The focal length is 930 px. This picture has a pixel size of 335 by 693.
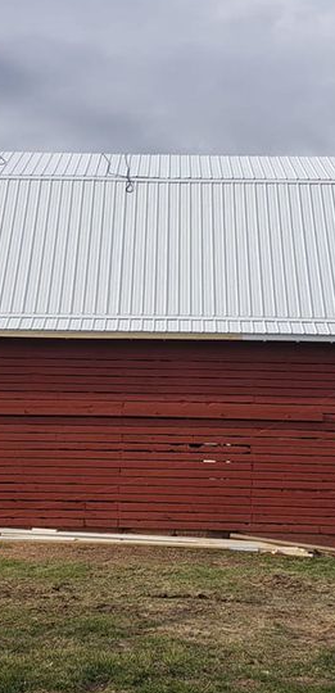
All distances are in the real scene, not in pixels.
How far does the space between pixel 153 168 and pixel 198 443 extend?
6.84 m

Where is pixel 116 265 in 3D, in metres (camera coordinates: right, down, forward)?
(-1.03, -1.63, 18.73)

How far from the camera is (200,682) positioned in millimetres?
7150

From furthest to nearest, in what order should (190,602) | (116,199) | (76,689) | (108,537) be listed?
1. (116,199)
2. (108,537)
3. (190,602)
4. (76,689)

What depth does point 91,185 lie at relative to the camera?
20201 mm

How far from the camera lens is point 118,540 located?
16715 millimetres

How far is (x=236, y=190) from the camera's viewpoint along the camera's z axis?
2010 centimetres

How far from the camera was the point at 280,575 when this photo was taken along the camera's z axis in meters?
13.7

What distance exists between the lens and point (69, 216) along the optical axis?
19659 millimetres

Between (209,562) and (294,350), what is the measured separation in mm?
4663

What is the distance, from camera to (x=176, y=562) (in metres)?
14.7

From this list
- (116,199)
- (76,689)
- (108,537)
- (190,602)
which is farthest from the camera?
(116,199)

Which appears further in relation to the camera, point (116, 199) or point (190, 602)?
point (116, 199)

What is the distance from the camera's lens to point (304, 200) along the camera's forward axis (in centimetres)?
1989

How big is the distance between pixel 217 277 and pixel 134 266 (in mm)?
1687

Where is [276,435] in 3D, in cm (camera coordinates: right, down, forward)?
(203, 166, 1744)

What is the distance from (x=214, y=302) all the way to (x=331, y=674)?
35.3ft

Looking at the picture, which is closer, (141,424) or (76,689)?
(76,689)

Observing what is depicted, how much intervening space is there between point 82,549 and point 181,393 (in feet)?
11.6

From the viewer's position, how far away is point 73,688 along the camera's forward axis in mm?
6739

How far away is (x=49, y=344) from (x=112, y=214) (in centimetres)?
352

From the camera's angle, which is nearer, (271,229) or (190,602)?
(190,602)

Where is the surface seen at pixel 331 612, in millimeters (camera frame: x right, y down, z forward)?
(1914, 3105, 10865)
